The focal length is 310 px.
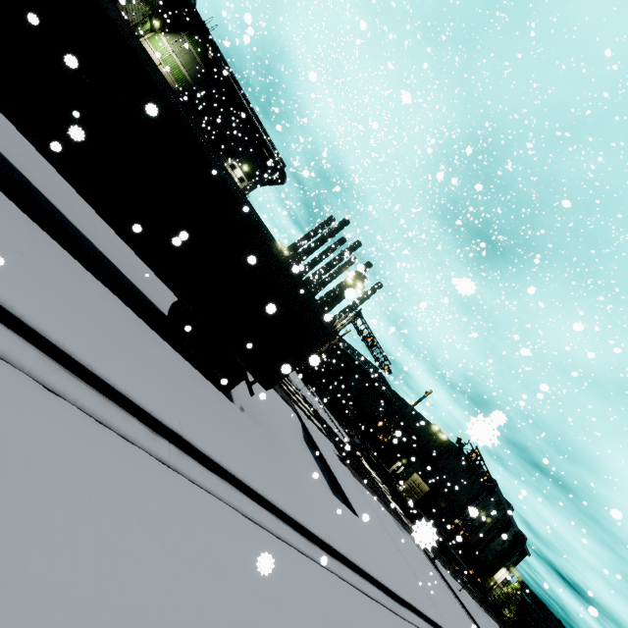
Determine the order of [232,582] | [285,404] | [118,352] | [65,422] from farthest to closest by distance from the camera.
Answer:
[285,404]
[118,352]
[232,582]
[65,422]

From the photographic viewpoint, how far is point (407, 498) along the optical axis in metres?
37.0

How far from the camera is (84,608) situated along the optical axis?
92.0 inches

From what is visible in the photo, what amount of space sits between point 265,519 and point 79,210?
34.4ft

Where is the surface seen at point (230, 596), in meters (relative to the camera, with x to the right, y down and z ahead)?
(-0.99, 3.34, 3.71)

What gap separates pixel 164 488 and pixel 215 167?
6471mm

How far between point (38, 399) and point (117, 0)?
31652mm

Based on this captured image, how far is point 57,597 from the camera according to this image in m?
2.24

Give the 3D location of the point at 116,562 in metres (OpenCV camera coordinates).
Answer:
(-1.76, 2.22, 2.80)

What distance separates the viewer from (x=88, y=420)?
12.2ft

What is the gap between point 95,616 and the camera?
2.37 metres

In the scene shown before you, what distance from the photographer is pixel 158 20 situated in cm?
2852

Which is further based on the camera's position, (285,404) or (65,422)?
(285,404)

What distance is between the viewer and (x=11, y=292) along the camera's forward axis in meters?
3.58

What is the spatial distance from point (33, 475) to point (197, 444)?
2.42 meters

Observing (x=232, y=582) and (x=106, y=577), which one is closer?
(x=106, y=577)

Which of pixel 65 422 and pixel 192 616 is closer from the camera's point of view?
pixel 192 616

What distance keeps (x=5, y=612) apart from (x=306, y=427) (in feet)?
51.7

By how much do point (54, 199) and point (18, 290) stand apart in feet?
22.6

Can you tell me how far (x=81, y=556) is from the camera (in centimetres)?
258

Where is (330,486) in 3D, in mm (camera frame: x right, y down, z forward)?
(730, 7764, 14156)

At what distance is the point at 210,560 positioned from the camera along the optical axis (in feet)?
12.6

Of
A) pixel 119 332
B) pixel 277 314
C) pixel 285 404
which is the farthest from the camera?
pixel 285 404
